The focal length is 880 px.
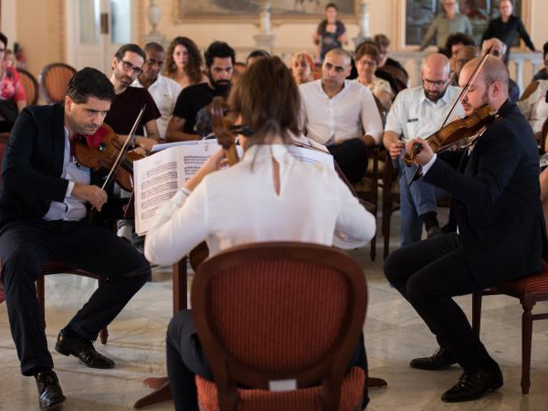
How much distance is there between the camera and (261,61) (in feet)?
6.59

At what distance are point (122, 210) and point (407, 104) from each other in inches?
83.4

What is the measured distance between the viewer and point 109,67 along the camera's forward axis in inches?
476

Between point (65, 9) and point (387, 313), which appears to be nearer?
point (387, 313)

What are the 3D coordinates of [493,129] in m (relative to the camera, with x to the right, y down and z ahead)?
(0.71, -0.25, 2.85)

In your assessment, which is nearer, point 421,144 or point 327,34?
point 421,144

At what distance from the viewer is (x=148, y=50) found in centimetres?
550

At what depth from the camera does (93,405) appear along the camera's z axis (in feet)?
9.52

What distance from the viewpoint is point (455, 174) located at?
9.05 feet

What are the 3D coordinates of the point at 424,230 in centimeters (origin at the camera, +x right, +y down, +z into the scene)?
(96, 16, 564)

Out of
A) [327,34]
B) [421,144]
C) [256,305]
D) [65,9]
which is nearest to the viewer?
[256,305]

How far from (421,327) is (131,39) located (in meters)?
9.20

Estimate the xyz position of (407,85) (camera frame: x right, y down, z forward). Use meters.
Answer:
(1.05, -0.94, 6.91)

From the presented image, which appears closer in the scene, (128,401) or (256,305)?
(256,305)

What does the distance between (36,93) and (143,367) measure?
4.24m

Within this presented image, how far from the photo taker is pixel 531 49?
9.97 meters

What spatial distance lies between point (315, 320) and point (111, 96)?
154cm

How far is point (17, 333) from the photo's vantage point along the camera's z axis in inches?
111

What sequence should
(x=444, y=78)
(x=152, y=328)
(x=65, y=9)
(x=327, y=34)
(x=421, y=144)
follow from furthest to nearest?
(x=65, y=9) → (x=327, y=34) → (x=444, y=78) → (x=152, y=328) → (x=421, y=144)

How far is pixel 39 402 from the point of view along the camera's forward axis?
2.86 meters

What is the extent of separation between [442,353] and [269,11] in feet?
30.2

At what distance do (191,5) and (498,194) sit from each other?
9731 mm

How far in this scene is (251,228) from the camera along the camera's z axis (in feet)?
6.37
